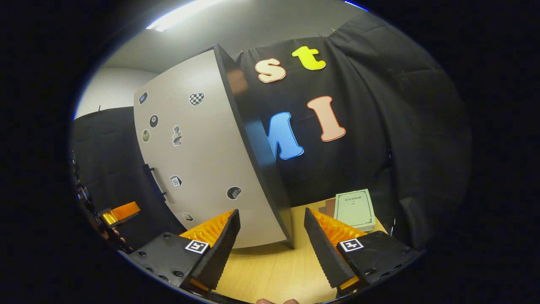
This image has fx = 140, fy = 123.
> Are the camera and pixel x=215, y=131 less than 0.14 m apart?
no
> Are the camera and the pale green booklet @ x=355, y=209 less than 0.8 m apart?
yes
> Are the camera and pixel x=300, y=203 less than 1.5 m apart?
yes
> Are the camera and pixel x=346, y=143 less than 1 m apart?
yes
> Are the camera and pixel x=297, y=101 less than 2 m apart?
yes
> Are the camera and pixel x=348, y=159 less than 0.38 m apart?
no
